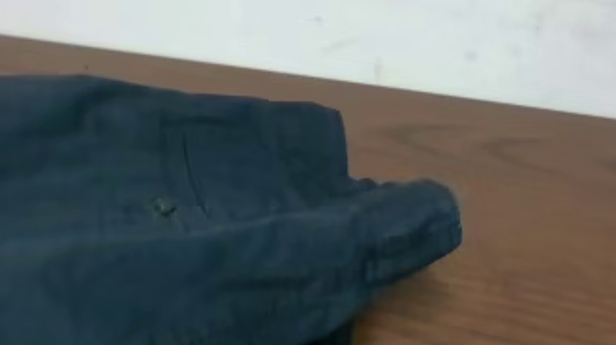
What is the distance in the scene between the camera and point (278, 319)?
0.241 m

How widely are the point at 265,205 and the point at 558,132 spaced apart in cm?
34.1

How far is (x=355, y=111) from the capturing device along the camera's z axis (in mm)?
562

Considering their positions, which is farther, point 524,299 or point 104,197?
point 524,299

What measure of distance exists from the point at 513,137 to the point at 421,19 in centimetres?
14.4

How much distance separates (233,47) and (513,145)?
295mm

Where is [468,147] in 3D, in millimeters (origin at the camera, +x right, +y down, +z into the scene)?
(139, -22, 514)

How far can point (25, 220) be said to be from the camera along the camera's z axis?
0.285m

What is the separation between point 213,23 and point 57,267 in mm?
445

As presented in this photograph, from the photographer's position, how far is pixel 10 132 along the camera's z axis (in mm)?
326

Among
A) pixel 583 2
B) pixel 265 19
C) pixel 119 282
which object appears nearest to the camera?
pixel 119 282

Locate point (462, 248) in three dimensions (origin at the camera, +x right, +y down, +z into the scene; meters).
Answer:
(0.104, 0.051, 0.396)

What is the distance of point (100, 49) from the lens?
66.1cm

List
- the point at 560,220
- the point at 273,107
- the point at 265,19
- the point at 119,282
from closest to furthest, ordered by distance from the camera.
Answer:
the point at 119,282 < the point at 273,107 < the point at 560,220 < the point at 265,19

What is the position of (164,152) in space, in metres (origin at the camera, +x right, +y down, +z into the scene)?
(-0.078, -0.011, 0.351)

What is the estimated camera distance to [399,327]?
0.333m

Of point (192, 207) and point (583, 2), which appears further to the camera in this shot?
point (583, 2)

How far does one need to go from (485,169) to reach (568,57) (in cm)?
16.9

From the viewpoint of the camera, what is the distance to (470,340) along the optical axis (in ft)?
1.067

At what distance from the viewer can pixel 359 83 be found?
0.617 meters

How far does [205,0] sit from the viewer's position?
2.017ft

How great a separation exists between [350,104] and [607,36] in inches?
9.84

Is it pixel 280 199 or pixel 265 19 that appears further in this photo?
pixel 265 19
